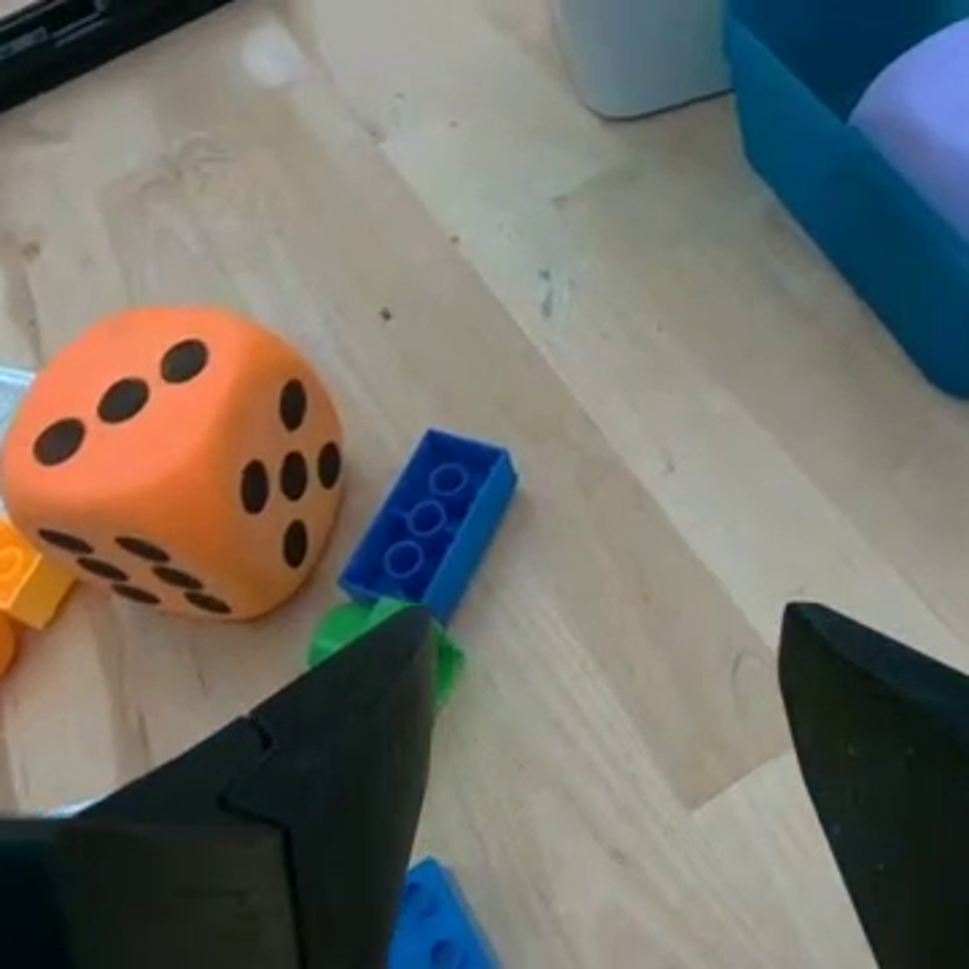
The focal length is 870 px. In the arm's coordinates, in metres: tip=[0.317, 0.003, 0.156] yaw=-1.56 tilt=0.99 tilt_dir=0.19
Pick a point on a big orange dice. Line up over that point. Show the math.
Big orange dice: at (173, 445)
Going straight down, the gripper lands at: (707, 873)
Offset right in the picture ≈ -0.130 m
Offset up in the picture ≈ 0.103 m
Picture right, in the arm's axes = (cos(yaw), sin(yaw)) = (cos(-1.56), sin(-1.56)) = (0.011, -1.000)
Picture up, in the arm's axes = (-sin(yaw), cos(yaw)) = (1.000, 0.011)
Move = offset right · picture right + offset up · picture up = -0.130 · (0.011, -1.000) + 0.103 · (1.000, 0.011) = (0.102, 0.131) m
Goal = tip + move = (0.317, 0.003) + (0.102, 0.131) = (0.419, 0.134) m
Distance to move = √(0.102² + 0.131²) = 0.166 m
Lined up already (within 0.02 m)? 0.166 ≥ 0.02, so no
